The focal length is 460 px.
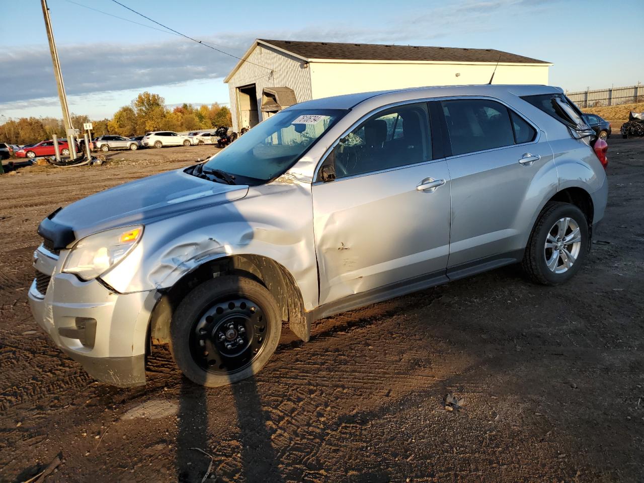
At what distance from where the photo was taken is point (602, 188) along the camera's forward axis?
468cm

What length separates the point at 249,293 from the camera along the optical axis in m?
3.07

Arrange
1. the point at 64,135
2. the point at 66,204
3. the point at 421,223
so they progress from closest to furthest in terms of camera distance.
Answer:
the point at 421,223
the point at 66,204
the point at 64,135

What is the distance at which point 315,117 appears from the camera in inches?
148

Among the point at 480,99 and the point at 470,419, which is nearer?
the point at 470,419

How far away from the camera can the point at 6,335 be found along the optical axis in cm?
409

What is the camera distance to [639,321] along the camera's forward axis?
12.6ft

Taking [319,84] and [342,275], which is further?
[319,84]

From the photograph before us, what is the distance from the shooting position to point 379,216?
3414mm

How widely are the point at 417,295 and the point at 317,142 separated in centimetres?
200

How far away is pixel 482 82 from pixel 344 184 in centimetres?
3171

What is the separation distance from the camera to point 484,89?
167 inches

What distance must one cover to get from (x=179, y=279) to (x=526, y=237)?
3.12m

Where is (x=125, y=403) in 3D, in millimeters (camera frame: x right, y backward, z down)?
(-1296, -3059, 1070)

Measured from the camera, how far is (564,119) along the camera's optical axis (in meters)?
4.55

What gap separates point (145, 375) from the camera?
299 centimetres

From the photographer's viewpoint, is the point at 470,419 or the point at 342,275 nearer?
the point at 470,419

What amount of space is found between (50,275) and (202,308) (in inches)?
38.4

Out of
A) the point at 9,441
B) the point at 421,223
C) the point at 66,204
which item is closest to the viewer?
the point at 9,441

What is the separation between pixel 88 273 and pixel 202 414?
1103mm

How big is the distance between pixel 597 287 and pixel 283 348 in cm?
317

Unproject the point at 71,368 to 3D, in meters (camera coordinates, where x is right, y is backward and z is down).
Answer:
(-1.90, -3.53, 0.96)

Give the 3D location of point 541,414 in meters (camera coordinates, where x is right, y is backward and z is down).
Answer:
(1.31, -2.77, 1.03)
